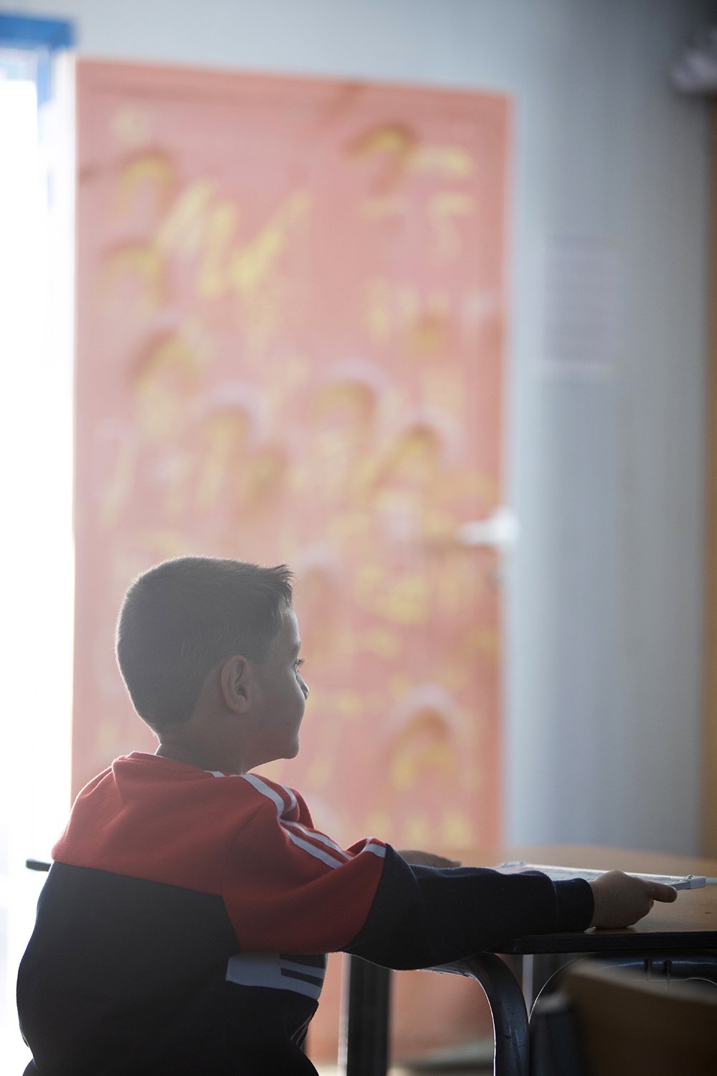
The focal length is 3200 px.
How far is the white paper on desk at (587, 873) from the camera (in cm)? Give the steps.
Opposite edges: (494, 867), (706, 884)
Physical span ≈ 36.5 cm
Span in pixels = √((706 - 494)² + (884 - 867)²) = 213 px
Depth = focal length × physical span / span in pixels = 3200 × 36.5 / 213 = 548.4 cm
